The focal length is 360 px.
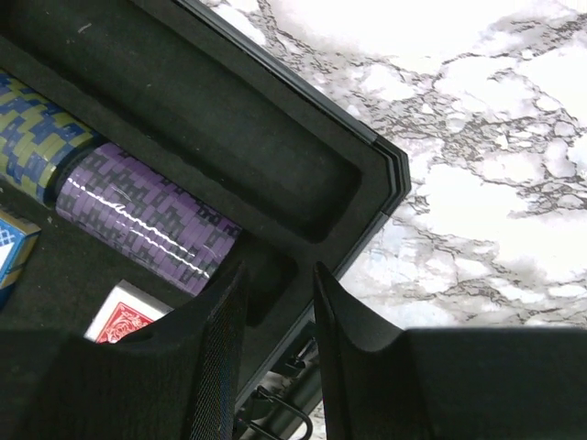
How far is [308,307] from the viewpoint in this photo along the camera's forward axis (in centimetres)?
17.2

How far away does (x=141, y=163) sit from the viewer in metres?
0.153

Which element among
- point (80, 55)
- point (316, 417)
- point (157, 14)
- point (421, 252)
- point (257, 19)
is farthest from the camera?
point (316, 417)

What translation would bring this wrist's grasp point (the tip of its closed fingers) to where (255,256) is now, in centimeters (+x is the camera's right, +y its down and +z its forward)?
(-1.4, -0.3, 2.9)

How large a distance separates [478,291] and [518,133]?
0.328ft

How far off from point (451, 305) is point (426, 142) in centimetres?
10.7

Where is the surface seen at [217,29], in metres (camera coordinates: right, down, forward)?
(-0.032, -0.078, 0.143)

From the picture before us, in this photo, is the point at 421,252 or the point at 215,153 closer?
the point at 215,153

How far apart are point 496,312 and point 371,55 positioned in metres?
0.179

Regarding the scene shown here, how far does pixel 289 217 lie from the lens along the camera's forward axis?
18.2 centimetres

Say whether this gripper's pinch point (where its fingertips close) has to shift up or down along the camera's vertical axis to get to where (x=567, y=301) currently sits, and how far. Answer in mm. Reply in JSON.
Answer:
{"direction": "down", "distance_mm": 31}

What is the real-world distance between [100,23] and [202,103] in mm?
56

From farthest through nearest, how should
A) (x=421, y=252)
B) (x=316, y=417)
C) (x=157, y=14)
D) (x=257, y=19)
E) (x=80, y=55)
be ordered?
(x=316, y=417)
(x=421, y=252)
(x=257, y=19)
(x=80, y=55)
(x=157, y=14)

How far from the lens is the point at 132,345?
0.220ft

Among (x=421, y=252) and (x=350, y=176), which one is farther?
(x=421, y=252)

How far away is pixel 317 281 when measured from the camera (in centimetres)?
12.5

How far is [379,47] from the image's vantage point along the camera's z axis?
0.635 ft

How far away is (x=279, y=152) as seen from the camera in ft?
0.580

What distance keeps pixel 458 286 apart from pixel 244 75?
18.0cm

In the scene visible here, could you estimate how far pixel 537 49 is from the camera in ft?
0.639

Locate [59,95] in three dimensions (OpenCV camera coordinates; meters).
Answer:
(-0.098, -0.053, 0.146)

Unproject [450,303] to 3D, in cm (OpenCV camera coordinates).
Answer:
(10.0, 5.2, 23.2)

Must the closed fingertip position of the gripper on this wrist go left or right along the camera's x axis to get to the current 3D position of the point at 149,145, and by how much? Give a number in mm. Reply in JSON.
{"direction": "left", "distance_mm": 56}

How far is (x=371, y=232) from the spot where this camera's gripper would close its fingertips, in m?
0.046

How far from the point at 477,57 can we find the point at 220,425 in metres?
0.214

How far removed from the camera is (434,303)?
0.232 meters

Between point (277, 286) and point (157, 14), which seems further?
point (277, 286)
